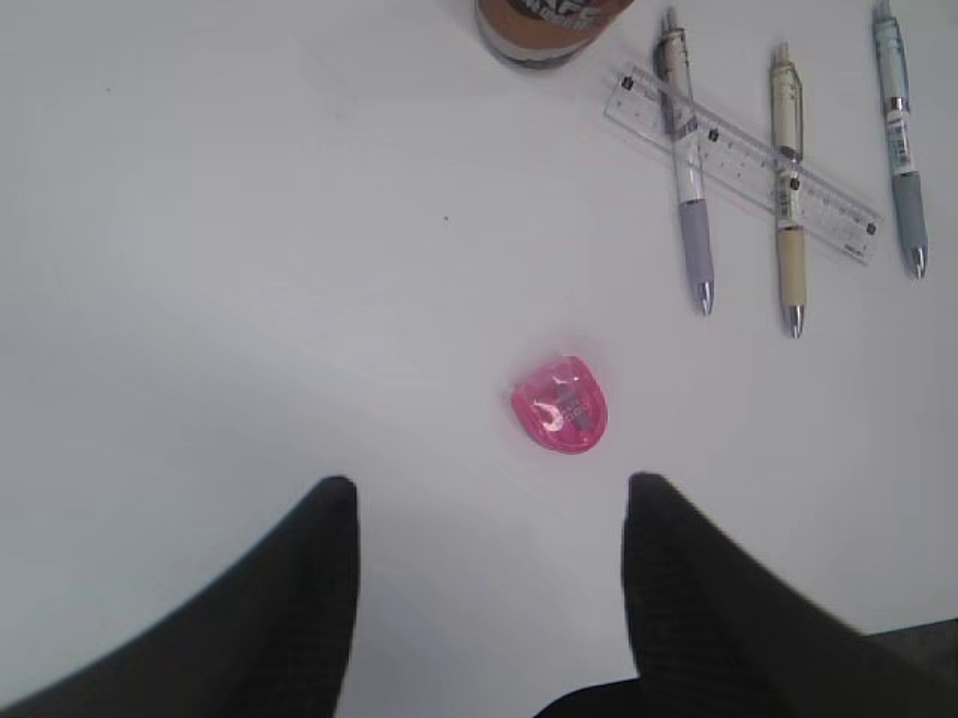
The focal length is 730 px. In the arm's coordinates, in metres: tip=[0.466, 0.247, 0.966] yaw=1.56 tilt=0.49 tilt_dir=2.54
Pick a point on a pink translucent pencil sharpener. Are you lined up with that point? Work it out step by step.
Pink translucent pencil sharpener: pixel (560, 403)
Where the gripper would land: (354, 423)
Error right in the image ≈ 0.089 m
Error up in the image ≈ 0.008 m
Image right, in the arm's axes = (cos(yaw), sin(yaw)) = (cos(1.56), sin(1.56)) = (0.011, 1.000)
Image up, in the arm's axes = (-sin(yaw), cos(yaw)) = (-1.000, 0.011)
Move = error right · image right + error up · image up = 0.089 · (0.011, 1.000) + 0.008 · (-1.000, 0.011) = (-0.007, 0.089) m
Goal = tip + move = (0.466, 0.247) + (-0.007, 0.089) = (0.459, 0.336) m
Length of the move = √((-0.007)² + 0.089²) = 0.089 m
Lined up (within 0.02 m)? 0.089 ≥ 0.02, so no
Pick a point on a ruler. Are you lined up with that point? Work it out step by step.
Ruler: pixel (740, 160)
Where the gripper would land: (354, 423)
Error right in the image ≈ 0.188 m
Error up in the image ≈ 0.126 m
Image right, in the arm's axes = (cos(yaw), sin(yaw)) = (cos(1.56), sin(1.56)) = (0.011, 1.000)
Image up, in the arm's axes = (-sin(yaw), cos(yaw)) = (-1.000, 0.011)
Move = error right · image right + error up · image up = 0.188 · (0.011, 1.000) + 0.126 · (-1.000, 0.011) = (-0.124, 0.189) m
Goal = tip + move = (0.466, 0.247) + (-0.124, 0.189) = (0.342, 0.436) m
Length of the move = √((-0.124)² + 0.189²) = 0.226 m
Lined up (within 0.02 m)? 0.226 ≥ 0.02, so no
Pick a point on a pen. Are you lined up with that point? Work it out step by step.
Pen: pixel (892, 74)
Where the gripper would land: (354, 423)
Error right in the image ≈ 0.278 m
Error up in the image ≈ 0.178 m
Image right, in the arm's axes = (cos(yaw), sin(yaw)) = (cos(1.56), sin(1.56)) = (0.011, 1.000)
Image up, in the arm's axes = (-sin(yaw), cos(yaw)) = (-1.000, 0.011)
Move = error right · image right + error up · image up = 0.278 · (0.011, 1.000) + 0.178 · (-1.000, 0.011) = (-0.175, 0.280) m
Goal = tip + move = (0.466, 0.247) + (-0.175, 0.280) = (0.291, 0.527) m
Length of the move = √((-0.175)² + 0.280²) = 0.330 m
Lined up (within 0.02 m)? 0.330 ≥ 0.02, so no
